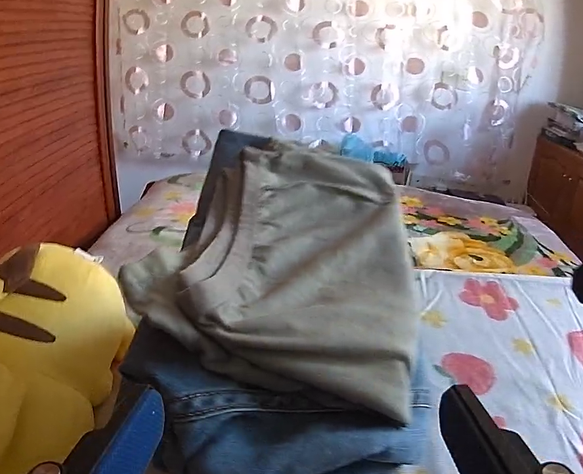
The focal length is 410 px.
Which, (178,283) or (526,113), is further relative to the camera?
(526,113)

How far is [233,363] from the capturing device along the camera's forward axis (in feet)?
0.52

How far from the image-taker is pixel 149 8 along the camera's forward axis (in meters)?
1.65

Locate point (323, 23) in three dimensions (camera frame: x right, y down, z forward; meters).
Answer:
(0.141, -1.004, 1.717)

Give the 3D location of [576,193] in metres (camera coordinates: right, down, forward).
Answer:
(1.358, -0.254, 1.598)

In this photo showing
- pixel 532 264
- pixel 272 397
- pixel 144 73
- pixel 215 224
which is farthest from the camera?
pixel 144 73

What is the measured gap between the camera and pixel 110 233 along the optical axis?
2.994 feet

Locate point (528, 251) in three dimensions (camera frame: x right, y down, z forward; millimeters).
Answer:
(712, 26, 1080)

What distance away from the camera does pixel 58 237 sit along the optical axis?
0.82 metres

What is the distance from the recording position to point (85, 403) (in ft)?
1.36

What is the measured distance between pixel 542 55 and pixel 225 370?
228.4cm

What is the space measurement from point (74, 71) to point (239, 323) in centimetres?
93.1

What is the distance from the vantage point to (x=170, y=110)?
1893 millimetres

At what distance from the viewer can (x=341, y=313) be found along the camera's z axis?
18.8cm

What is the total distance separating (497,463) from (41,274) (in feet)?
1.67

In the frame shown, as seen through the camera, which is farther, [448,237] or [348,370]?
[448,237]

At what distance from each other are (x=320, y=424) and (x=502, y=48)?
2.13m

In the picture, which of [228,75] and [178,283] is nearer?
[178,283]

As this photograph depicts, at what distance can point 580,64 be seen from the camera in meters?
1.68

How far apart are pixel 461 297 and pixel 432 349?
8.9 cm

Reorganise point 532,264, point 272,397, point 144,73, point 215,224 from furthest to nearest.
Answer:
point 144,73 > point 532,264 > point 215,224 > point 272,397

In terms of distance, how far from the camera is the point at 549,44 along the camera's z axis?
1.66 meters

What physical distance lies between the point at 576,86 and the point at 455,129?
0.81 meters
